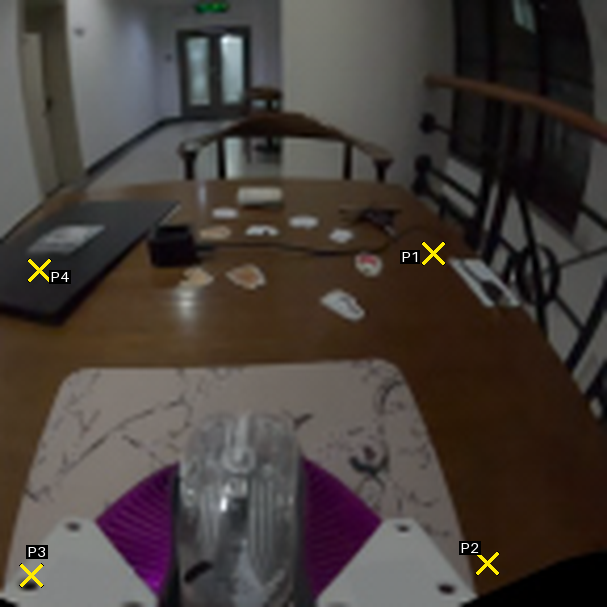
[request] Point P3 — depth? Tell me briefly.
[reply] Close to 6.0 centimetres.
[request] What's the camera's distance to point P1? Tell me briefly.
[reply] Looks like 46.8 centimetres.
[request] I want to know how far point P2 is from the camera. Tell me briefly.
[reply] Close to 15.3 centimetres.
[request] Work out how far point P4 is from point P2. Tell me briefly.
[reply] Estimated: 50.4 centimetres.
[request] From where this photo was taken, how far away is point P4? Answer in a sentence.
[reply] Its depth is about 34.7 centimetres.
